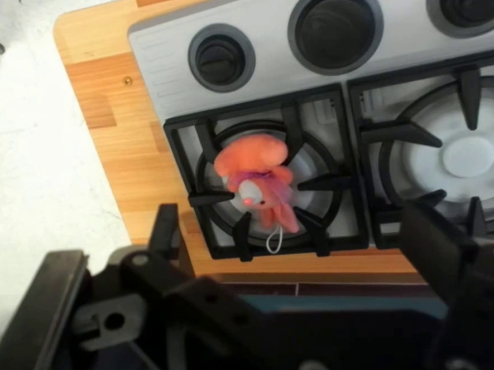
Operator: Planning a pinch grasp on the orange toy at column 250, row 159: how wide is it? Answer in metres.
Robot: Something like 0.044m.
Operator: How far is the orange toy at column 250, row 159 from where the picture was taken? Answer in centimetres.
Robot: Close to 28.8cm.
